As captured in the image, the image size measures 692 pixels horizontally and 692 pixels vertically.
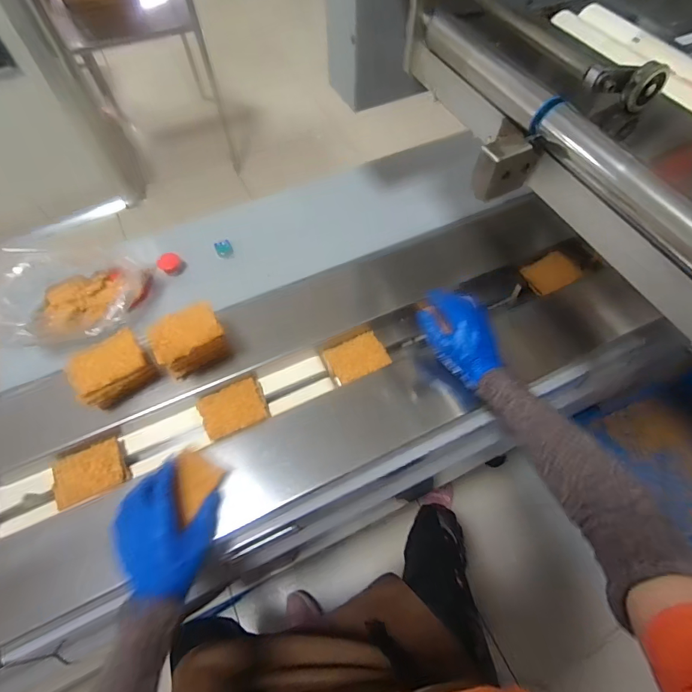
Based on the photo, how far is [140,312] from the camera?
73.2 cm

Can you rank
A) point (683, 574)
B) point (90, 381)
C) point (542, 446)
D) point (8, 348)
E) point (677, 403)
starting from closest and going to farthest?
point (683, 574) → point (542, 446) → point (90, 381) → point (8, 348) → point (677, 403)

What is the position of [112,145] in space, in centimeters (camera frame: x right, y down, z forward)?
(-103.4, -88.8, 180.2)

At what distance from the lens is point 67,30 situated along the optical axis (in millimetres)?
1768

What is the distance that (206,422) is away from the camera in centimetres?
58.7

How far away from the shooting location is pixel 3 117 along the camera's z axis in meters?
1.542

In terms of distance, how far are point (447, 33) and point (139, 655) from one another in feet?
2.355

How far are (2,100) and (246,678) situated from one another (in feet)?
6.604

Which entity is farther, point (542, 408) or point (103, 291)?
point (103, 291)

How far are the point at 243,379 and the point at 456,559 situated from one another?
0.500 m

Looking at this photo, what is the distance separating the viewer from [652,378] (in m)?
1.346

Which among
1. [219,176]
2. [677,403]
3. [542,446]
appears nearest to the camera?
[542,446]

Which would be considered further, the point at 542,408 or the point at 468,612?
the point at 468,612

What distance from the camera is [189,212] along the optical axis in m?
2.040

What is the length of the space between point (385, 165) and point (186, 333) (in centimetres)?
60.0

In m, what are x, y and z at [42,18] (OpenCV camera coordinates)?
(-1.011, -1.091, 1.352)

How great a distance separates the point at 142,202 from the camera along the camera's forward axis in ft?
6.572

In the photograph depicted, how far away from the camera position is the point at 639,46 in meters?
0.506

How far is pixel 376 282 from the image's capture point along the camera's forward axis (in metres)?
1.023

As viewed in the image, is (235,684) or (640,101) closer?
(640,101)

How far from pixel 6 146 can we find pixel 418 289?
5.789ft

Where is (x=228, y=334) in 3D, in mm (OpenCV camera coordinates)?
(-181, -18, 627)

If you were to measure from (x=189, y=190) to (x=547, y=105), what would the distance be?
2.077 m
